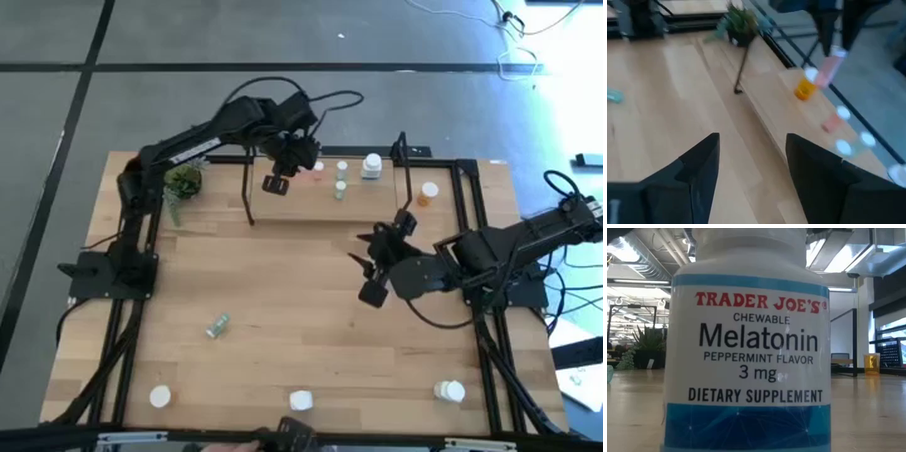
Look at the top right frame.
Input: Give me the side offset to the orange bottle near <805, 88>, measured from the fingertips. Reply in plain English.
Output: 0.152 m to the right to line up with the orange bottle near <805, 88>.
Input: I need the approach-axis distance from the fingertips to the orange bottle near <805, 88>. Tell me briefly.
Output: Approximately 0.351 m.
